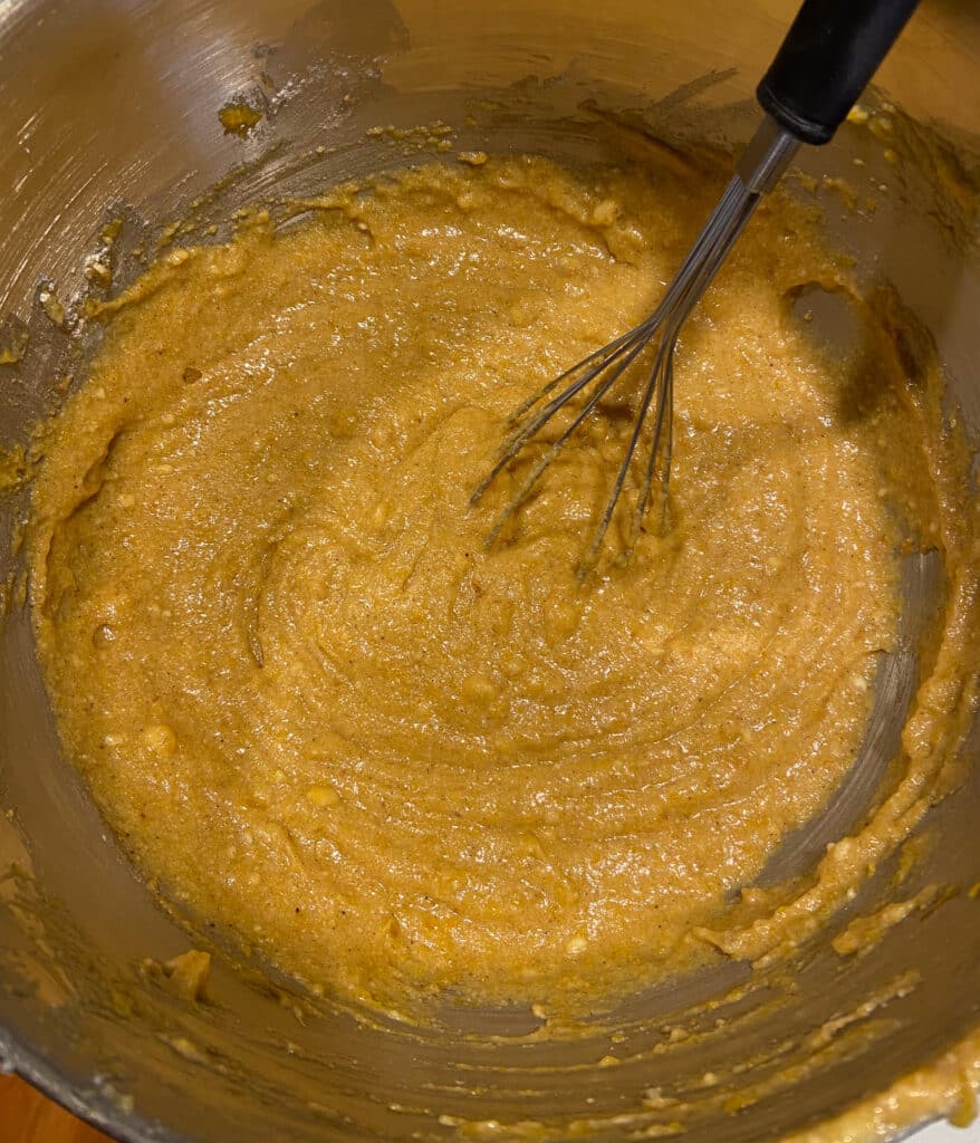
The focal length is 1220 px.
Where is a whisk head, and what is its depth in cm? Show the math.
Location: (589, 403)
Opposite edges: (491, 543), (671, 324)
Size in the image = √((671 − 491)² + (543 − 324)²) = 283 px
Actual size ≈ 6.5 cm
Depth = focal length × actual size ÷ size in the image = 1220 × 6.5 ÷ 283 = 28.0 cm
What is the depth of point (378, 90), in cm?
26.8
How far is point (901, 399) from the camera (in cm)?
27.7
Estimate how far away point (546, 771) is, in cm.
26.8
